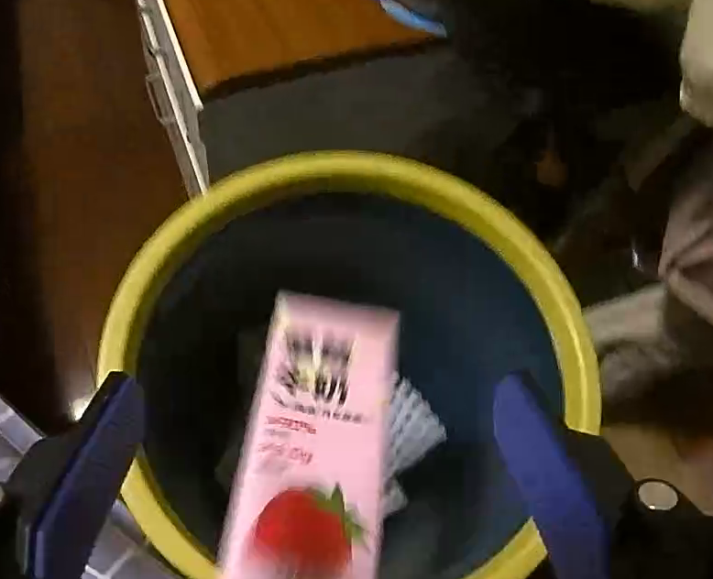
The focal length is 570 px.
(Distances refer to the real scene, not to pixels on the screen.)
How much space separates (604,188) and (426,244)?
0.286 meters

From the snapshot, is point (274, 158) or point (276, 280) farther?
point (274, 158)

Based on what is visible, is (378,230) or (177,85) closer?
(378,230)

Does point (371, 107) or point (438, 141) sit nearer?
point (371, 107)

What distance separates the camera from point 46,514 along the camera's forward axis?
70 mm

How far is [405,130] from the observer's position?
645 mm

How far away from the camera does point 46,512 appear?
70 millimetres

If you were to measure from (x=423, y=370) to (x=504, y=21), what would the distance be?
25.3 centimetres

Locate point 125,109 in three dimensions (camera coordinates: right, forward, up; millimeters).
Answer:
(-529, 1170, 409)

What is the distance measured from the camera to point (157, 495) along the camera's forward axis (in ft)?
0.690

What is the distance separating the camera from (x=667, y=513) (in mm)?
72

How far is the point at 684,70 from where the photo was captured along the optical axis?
8.95 inches

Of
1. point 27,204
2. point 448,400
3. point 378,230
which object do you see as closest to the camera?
point 378,230

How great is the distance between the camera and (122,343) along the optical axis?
23.1 cm

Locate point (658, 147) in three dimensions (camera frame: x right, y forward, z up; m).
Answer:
(0.265, 0.429, 0.116)

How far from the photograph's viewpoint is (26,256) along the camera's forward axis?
3.256 feet

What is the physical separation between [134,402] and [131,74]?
132.7cm

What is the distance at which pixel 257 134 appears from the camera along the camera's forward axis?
1.797 feet

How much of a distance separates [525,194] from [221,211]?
42.4 centimetres

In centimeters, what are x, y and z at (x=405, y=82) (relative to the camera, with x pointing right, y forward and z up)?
(5.4, 57.1, 21.8)

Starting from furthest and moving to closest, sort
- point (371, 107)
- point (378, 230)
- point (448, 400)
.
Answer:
point (371, 107), point (448, 400), point (378, 230)

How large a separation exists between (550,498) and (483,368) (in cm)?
25.2

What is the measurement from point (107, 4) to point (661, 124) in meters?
1.457
